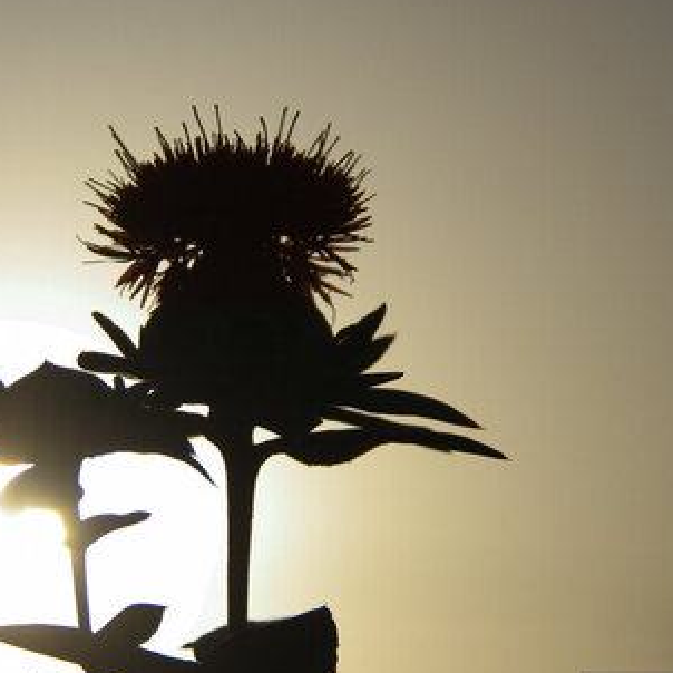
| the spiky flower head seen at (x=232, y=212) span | 4.3 centimeters |
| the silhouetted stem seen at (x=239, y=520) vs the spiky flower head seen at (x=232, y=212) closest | the silhouetted stem |
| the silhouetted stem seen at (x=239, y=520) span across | 0.3 centimeters |
